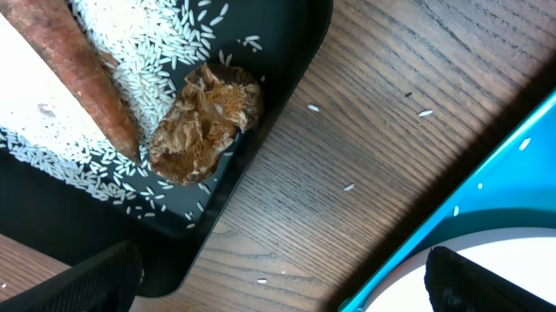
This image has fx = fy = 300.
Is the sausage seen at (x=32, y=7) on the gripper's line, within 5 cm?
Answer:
no
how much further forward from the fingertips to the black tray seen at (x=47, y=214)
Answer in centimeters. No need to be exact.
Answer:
roughly 7 cm
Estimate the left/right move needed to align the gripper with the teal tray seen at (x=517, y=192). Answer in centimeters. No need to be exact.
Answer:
right 12 cm
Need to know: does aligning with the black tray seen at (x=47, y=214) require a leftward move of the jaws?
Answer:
yes
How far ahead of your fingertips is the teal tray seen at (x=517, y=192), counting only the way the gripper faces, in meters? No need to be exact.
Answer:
roughly 0.06 m
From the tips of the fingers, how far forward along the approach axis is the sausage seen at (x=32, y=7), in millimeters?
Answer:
roughly 70 mm
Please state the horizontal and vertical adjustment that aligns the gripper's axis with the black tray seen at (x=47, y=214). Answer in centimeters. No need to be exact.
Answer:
left 14 cm, then down 4 cm
